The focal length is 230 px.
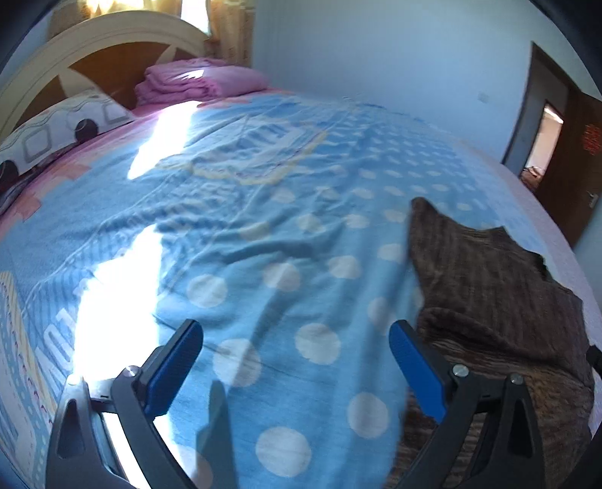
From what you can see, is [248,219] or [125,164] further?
[125,164]

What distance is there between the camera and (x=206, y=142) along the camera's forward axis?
354mm

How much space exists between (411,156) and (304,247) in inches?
16.28

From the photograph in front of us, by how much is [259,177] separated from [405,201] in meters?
0.20

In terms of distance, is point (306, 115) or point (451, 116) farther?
point (451, 116)

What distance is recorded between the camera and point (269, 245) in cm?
19.1

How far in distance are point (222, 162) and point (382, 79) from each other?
2052 mm

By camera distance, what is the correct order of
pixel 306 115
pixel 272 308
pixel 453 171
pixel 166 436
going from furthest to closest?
pixel 306 115, pixel 453 171, pixel 272 308, pixel 166 436

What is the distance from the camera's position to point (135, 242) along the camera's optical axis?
0.551 ft

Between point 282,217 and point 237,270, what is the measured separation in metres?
0.08

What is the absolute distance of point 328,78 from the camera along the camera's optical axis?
172.8 centimetres

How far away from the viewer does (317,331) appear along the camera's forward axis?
14.5 centimetres

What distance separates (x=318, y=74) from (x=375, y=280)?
7.323 ft

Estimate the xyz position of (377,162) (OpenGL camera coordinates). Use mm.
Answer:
(140, 152, -392)

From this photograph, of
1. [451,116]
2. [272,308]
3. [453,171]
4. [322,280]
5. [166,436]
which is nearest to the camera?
[166,436]

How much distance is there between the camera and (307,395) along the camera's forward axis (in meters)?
0.11

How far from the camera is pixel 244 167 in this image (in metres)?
0.29

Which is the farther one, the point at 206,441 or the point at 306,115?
the point at 306,115

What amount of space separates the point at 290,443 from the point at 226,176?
0.28 metres

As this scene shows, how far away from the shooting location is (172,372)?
71 millimetres

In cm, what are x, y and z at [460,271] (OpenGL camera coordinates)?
(16.0, -2.4, -19.1)

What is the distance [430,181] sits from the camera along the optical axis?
0.37 meters

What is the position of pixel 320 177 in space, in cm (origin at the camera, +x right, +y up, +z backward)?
(2.6, 9.1, -30.6)
